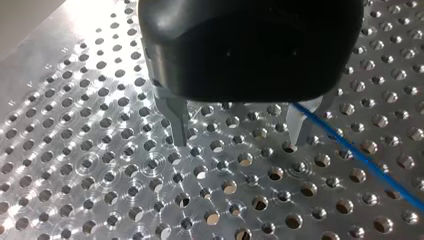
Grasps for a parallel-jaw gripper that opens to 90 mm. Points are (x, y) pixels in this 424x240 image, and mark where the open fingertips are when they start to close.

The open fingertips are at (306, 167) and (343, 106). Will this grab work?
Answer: Yes

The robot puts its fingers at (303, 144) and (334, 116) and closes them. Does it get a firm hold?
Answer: Yes

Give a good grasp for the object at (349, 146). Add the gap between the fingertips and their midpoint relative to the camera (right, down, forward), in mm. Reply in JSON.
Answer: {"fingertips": [[285, 114], [387, 169]], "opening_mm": 64, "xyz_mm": [69, 6, 179]}

